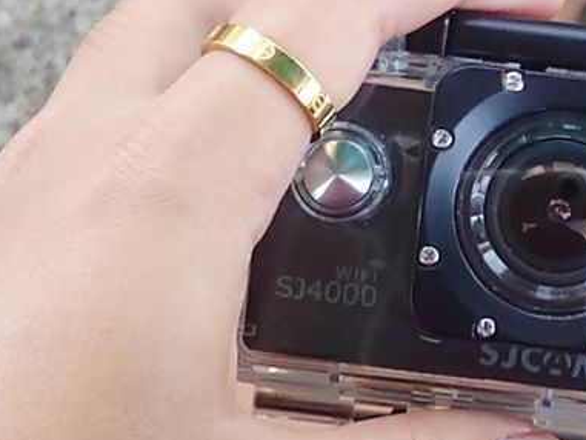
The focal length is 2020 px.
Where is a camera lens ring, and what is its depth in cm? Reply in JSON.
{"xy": [559, 211], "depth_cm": 28.4}
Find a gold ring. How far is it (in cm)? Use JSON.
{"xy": [277, 70], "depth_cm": 26.3}
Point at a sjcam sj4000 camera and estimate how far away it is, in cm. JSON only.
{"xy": [492, 233], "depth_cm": 28.4}
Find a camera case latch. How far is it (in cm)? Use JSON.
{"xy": [545, 46], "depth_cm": 28.4}
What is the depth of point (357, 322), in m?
0.282
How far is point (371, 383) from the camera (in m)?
0.285
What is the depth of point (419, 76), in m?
0.284
